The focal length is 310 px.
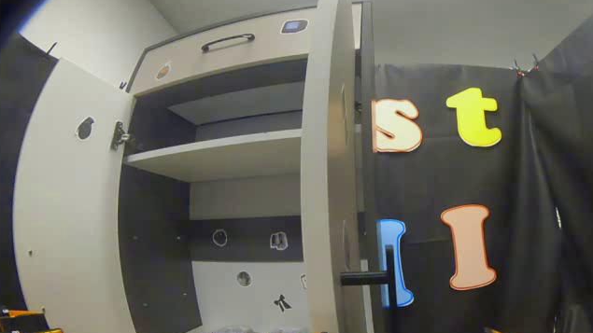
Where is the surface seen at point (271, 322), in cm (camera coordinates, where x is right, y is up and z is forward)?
(-9.2, -41.8, 64.1)

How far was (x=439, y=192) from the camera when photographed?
0.895 meters

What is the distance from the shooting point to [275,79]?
1.935ft

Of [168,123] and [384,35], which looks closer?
[168,123]

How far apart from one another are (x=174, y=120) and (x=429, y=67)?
984 mm

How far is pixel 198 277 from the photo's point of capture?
0.720 metres

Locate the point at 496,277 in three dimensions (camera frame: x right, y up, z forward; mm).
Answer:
(640, -413, 744)

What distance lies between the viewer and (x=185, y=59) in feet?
1.931

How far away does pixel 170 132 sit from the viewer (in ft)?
2.333

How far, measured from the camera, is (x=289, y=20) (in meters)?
0.550

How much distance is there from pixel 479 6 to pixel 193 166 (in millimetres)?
1535

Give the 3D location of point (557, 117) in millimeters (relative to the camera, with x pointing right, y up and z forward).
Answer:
(816, 230, 682)

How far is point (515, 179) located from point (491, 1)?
112.1cm

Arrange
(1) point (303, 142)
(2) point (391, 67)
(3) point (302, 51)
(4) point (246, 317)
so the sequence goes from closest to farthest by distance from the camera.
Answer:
(1) point (303, 142), (3) point (302, 51), (4) point (246, 317), (2) point (391, 67)

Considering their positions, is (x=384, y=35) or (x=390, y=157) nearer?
(x=390, y=157)

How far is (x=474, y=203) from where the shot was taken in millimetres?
849

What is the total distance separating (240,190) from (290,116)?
241 mm

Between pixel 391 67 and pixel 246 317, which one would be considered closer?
pixel 246 317

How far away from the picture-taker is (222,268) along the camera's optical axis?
706 mm

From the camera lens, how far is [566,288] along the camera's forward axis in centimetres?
57.9

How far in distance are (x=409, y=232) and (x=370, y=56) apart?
666mm

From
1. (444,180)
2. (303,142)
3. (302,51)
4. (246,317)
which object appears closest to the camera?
(303,142)

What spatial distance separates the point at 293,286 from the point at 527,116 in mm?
1079
